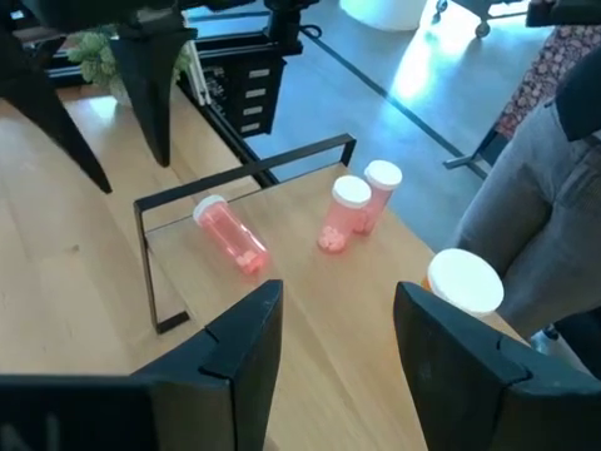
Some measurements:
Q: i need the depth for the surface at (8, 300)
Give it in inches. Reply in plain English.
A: The z-distance from the camera to the surface at (8, 300) is 15.5 in.
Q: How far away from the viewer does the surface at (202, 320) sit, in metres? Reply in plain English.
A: The distance between the lens and the surface at (202, 320) is 0.279 m.
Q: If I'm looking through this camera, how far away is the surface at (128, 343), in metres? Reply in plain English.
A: The camera is separated from the surface at (128, 343) by 0.398 m.
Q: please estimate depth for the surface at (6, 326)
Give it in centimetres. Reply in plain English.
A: From the lens, the surface at (6, 326) is about 37.7 cm away.
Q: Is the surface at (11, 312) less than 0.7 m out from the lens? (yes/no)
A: Yes
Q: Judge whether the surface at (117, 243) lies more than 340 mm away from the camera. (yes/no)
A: Yes
